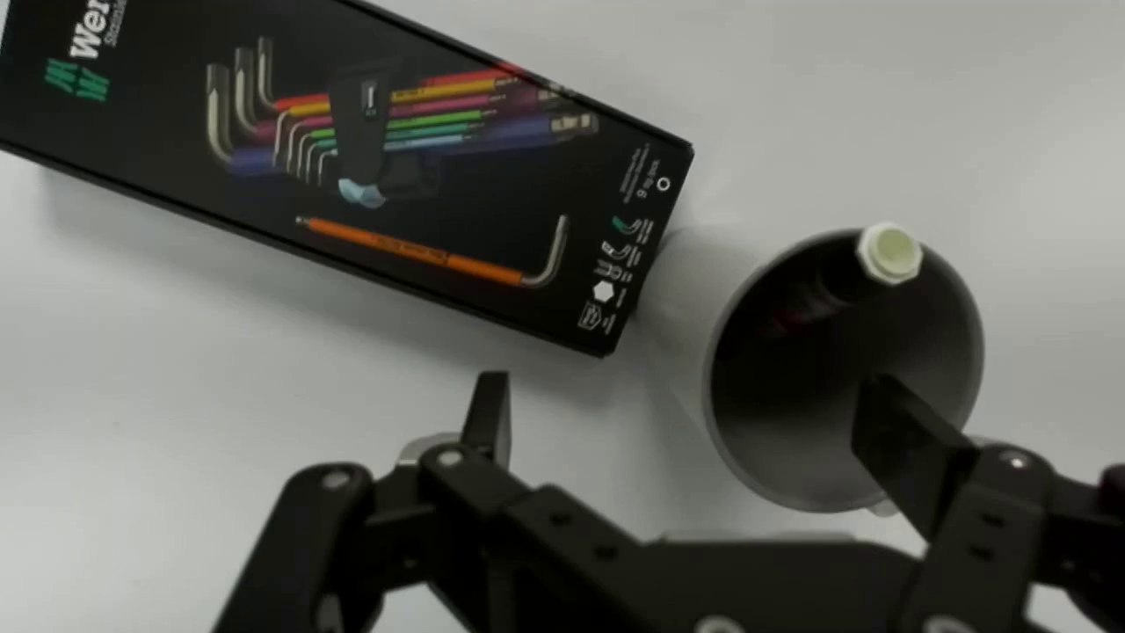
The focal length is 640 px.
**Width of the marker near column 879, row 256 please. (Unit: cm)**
1.5

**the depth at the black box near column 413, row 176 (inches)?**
9.6

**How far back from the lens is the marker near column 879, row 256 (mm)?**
160

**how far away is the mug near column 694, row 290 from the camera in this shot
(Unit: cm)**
20.5

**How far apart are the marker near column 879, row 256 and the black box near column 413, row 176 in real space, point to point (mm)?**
164

